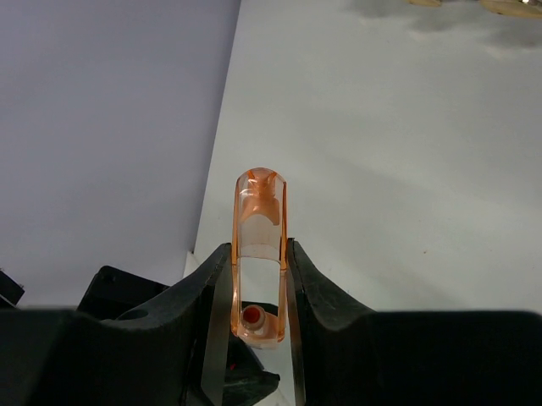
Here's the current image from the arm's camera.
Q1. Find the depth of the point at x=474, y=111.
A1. 24.9 centimeters.

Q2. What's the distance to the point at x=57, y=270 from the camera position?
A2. 67.1 centimeters.

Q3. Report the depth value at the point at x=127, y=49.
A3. 59.8 centimeters.

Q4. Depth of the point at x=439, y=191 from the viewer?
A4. 26.8 centimeters.

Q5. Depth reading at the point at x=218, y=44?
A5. 66.4 centimeters.

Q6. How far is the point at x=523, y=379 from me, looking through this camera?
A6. 3.0 centimeters.

